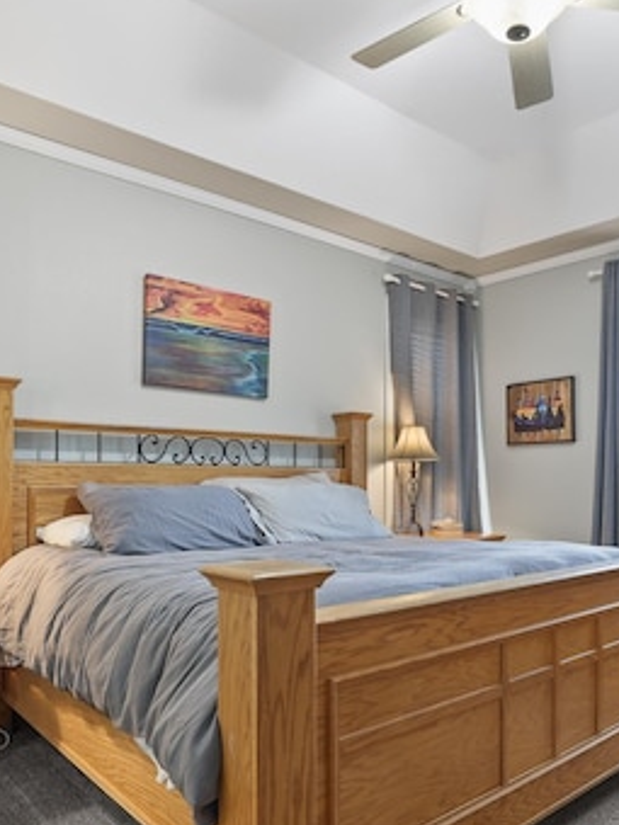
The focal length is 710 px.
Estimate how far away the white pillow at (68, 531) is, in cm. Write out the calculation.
Opposite edges: (35, 535), (91, 530)
Actual size ~ 22.7 cm
Apparent size = sqrt((91 - 35)**2 + (535 - 530)**2) = 56 px
Distance = focal length * actual size / apparent size = 710 * 22.7 / 56 = 287.8 cm
